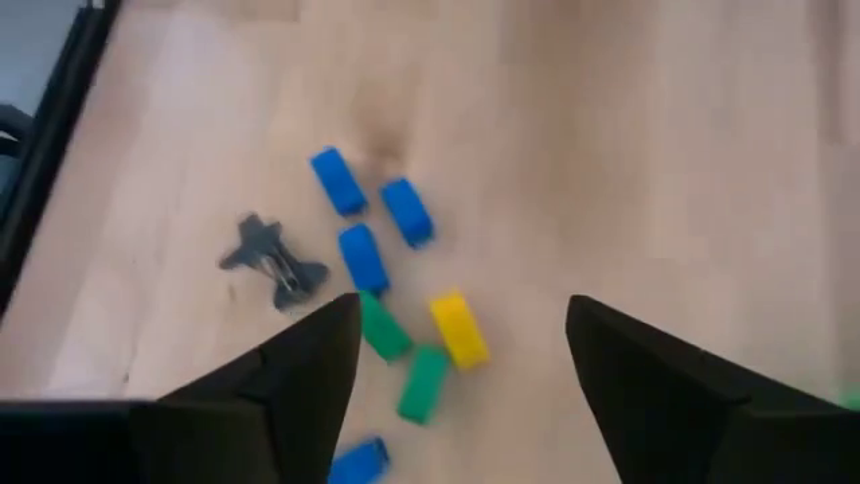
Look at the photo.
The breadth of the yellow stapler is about 0.7 in.
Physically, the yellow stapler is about 1.5 in in length.
